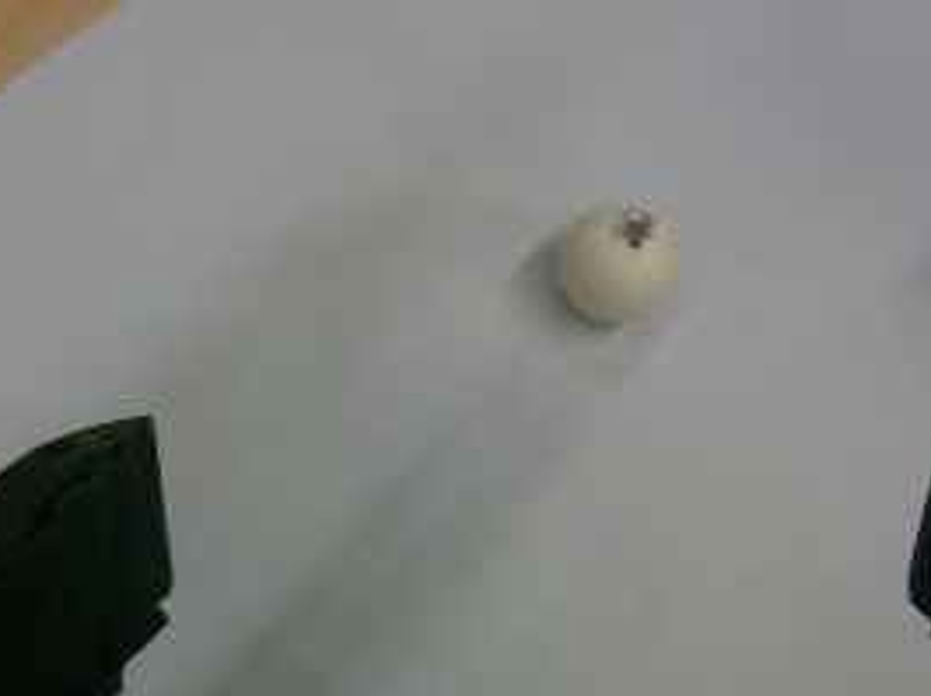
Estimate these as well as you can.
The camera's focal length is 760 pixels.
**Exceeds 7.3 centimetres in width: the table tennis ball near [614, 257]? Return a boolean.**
False

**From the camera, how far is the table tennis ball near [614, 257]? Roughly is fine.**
0.25 metres.

